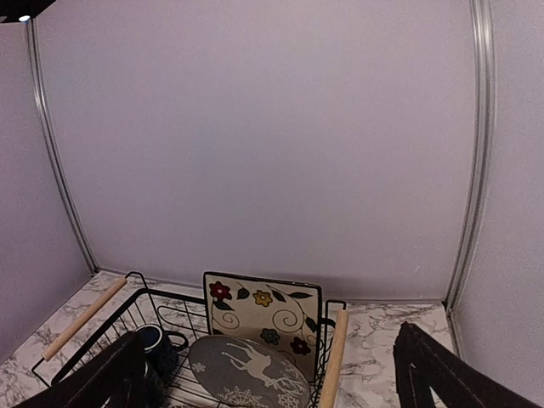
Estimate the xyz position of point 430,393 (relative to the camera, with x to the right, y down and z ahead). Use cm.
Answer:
(5.7, 6.6, 7.5)

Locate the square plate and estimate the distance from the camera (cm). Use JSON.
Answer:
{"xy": [263, 310], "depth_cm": 48.4}

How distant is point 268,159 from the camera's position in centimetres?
62.4

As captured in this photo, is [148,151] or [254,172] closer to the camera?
[254,172]

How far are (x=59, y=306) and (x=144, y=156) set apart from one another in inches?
23.68

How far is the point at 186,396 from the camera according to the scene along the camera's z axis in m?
0.482

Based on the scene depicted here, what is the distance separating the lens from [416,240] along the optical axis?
1.961 feet

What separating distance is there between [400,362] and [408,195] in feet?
1.794

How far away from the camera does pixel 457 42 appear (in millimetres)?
414

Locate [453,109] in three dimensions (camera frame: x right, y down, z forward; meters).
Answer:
(0.368, -0.181, 0.470)

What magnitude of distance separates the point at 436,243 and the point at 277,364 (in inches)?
17.58

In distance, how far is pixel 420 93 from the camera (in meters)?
0.480

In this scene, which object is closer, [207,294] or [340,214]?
[207,294]

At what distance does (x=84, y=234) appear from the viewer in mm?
931

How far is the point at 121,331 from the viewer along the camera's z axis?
26.24 inches

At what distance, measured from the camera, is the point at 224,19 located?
0.520 meters

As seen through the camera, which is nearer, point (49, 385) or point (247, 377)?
point (247, 377)

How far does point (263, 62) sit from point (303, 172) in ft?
0.795
